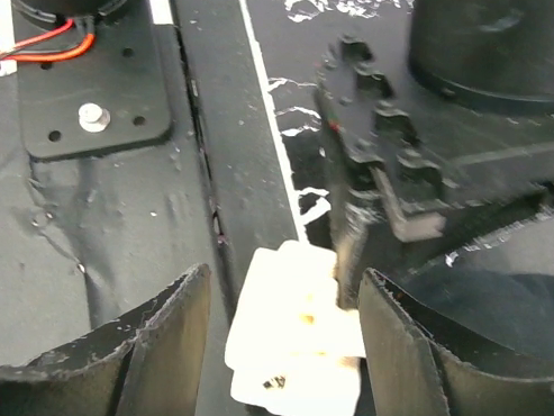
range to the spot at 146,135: 8.6 in
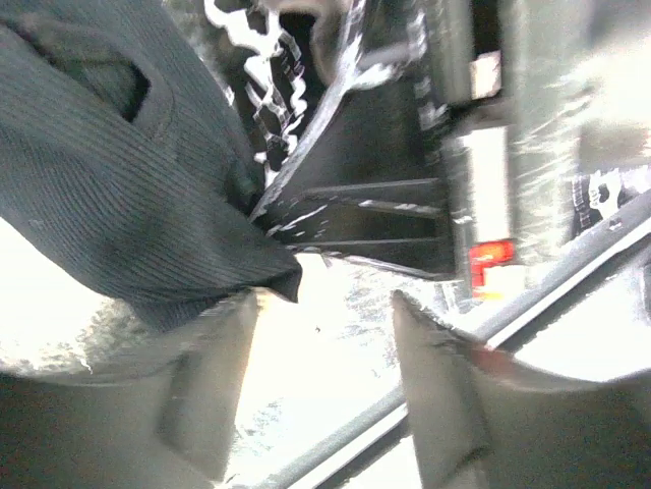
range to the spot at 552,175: 3.1 in
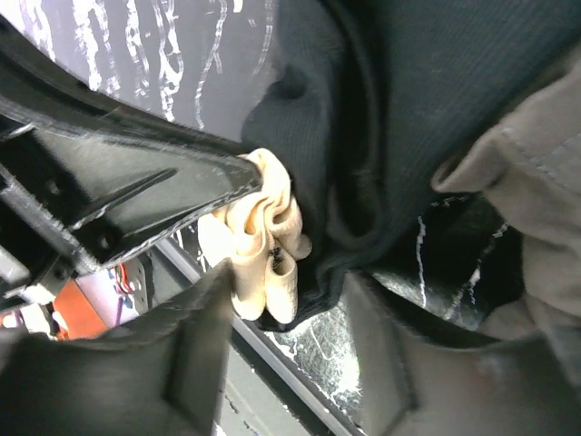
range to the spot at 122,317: 19.2 in
